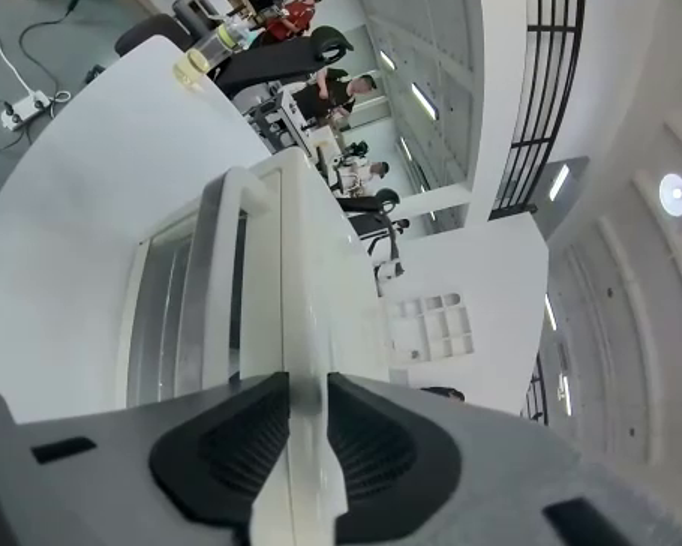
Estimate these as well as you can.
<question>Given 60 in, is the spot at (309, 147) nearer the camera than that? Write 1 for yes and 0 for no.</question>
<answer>0</answer>
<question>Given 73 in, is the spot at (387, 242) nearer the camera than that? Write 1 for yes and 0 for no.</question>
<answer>0</answer>
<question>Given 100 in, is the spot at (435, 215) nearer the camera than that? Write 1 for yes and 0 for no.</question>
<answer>0</answer>
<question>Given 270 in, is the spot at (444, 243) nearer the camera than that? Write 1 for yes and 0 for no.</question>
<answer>1</answer>
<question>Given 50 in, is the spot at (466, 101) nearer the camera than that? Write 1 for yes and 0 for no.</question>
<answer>0</answer>
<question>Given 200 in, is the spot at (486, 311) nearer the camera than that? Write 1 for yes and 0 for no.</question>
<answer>1</answer>
